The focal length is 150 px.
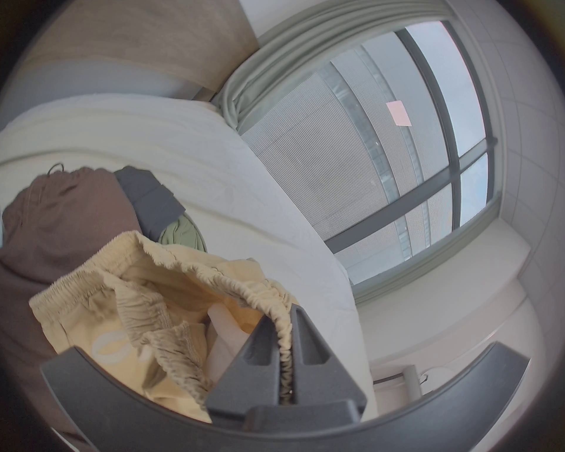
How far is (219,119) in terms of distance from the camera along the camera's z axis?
734 mm

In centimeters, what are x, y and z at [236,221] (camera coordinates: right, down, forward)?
(-13.9, -1.5, 45.7)

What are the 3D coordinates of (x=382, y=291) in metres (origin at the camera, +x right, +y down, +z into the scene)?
(1.268, 0.823, 1.638)

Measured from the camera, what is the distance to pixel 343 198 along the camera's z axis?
51.10 inches

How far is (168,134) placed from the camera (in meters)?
0.356

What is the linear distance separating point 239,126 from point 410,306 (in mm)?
2530

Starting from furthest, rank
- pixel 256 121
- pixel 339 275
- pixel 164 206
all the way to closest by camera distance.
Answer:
pixel 339 275 → pixel 256 121 → pixel 164 206

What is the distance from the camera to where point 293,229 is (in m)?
0.853

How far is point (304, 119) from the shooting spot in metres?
0.997

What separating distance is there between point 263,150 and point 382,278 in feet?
6.091

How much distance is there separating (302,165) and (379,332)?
2037mm

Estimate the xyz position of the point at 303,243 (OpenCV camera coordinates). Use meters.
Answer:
(0.118, 0.102, 0.864)

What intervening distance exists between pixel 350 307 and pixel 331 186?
3.313 ft

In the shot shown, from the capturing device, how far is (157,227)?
0.197 metres

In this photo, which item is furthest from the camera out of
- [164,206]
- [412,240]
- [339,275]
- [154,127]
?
[412,240]

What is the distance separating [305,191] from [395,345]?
2002mm

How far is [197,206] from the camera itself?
13.57 inches

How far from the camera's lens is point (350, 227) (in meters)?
1.458

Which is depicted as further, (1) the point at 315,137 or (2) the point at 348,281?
(2) the point at 348,281

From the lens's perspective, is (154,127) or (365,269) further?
(365,269)

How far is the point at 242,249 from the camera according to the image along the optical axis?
0.414 meters

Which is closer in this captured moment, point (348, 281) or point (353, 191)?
point (353, 191)

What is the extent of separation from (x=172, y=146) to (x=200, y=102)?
1.880 feet
